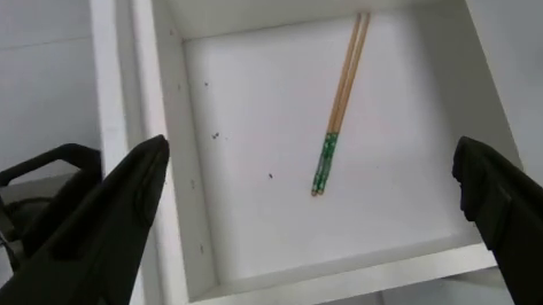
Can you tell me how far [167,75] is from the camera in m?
0.335

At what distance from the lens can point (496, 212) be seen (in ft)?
0.313

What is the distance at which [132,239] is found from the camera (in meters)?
0.096

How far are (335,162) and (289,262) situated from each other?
0.123m

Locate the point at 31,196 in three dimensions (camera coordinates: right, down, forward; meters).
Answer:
(-0.344, 0.064, 0.547)

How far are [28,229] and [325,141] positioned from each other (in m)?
0.430

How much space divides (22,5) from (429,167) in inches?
40.25

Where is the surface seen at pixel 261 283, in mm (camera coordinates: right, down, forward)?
(-10, 135, 380)

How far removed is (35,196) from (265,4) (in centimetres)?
42.3

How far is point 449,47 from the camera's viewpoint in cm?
45.2

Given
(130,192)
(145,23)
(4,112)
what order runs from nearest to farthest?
(130,192)
(145,23)
(4,112)

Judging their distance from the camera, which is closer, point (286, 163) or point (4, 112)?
point (286, 163)

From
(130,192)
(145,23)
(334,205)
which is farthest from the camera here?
(334,205)

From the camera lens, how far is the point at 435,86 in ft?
1.452

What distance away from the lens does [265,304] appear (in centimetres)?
26.3

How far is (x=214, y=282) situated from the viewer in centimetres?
37.8

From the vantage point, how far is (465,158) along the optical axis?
0.369ft

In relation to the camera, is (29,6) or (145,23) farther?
(29,6)

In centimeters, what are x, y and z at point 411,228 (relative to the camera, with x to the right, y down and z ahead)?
(15.7, 8.6, 41.0)

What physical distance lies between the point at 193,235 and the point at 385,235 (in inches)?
8.42

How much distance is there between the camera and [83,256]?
82mm

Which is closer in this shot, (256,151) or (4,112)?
(256,151)

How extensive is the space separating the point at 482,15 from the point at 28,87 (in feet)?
3.115
